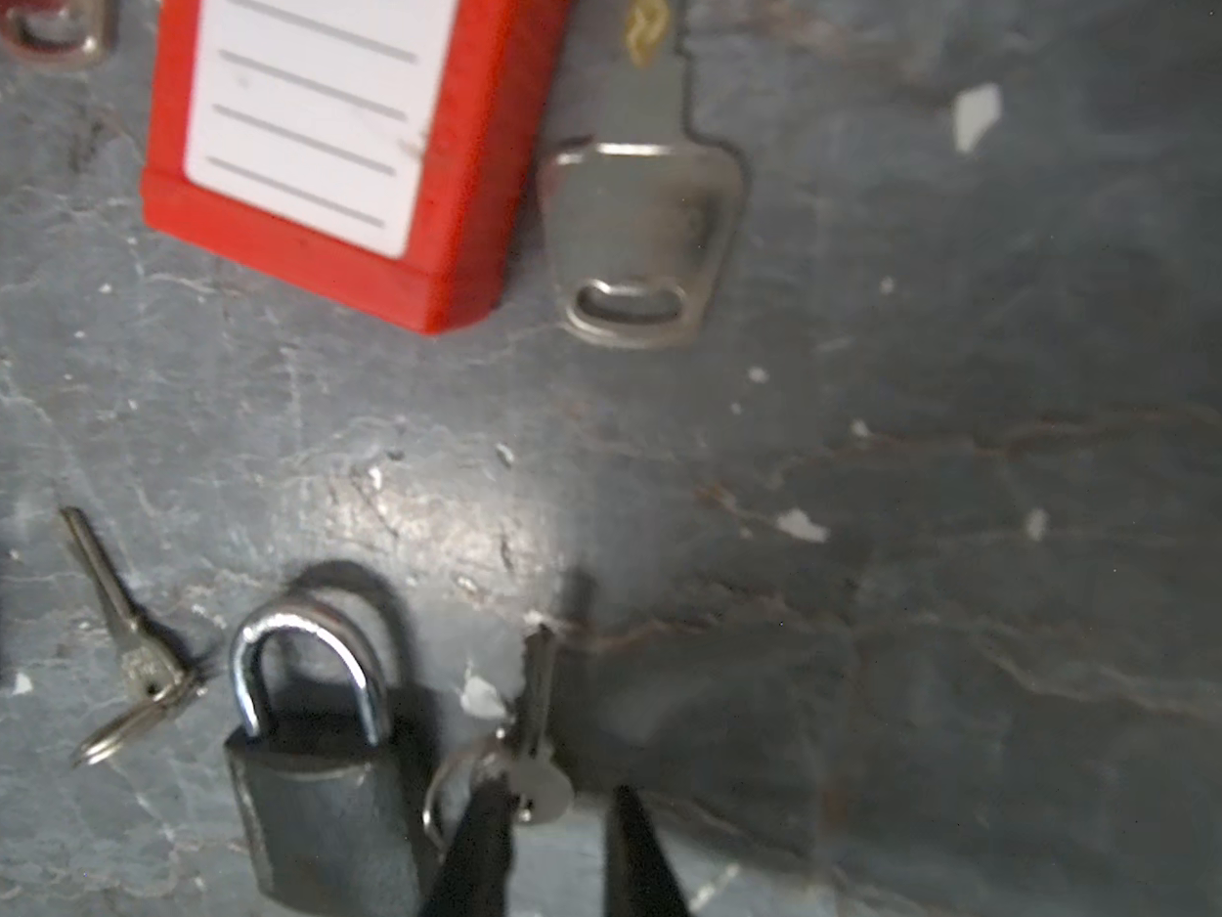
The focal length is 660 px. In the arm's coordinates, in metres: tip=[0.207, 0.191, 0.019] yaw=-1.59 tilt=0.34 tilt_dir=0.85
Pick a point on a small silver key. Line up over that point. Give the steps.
Small silver key: at (535, 716)
Spot straight below the gripper: (563, 769)
Error right in the image ≈ -0.004 m
Error up in the image ≈ 0.009 m
Image right, in the arm's axes = (cos(yaw), sin(yaw)) = (cos(-1.59), sin(-1.59)) = (-0.019, -1.000)
Image up, in the arm's axes = (-sin(yaw), cos(yaw)) = (1.000, -0.019)
Move = error right · image right + error up · image up = -0.004 · (-0.019, -1.000) + 0.009 · (1.000, -0.019) = (0.009, 0.004) m
Goal = tip + move = (0.207, 0.191) + (0.009, 0.004) = (0.216, 0.195) m
Distance to move = √(0.009² + 0.004²) = 0.010 m
Lined up before the move (within 0.02 m)? 0.010 < 0.02, so yes
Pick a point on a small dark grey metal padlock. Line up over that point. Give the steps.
Small dark grey metal padlock: at (325, 818)
Spot straight below the gripper: (563, 769)
Error right in the image ≈ -0.036 m
Error up in the image ≈ -0.008 m
Image right, in the arm's axes = (cos(yaw), sin(yaw)) = (cos(-1.59), sin(-1.59)) = (-0.019, -1.000)
Image up, in the arm's axes = (-sin(yaw), cos(yaw)) = (1.000, -0.019)
Move = error right · image right + error up · image up = -0.036 · (-0.019, -1.000) + (-0.008) · (1.000, -0.019) = (-0.007, 0.036) m
Goal = tip + move = (0.207, 0.191) + (-0.007, 0.036) = (0.200, 0.227) m
Distance to move = √((-0.007)² + 0.036²) = 0.037 m
Lined up before the move (within 0.02 m)? 0.037 ≥ 0.02, so no
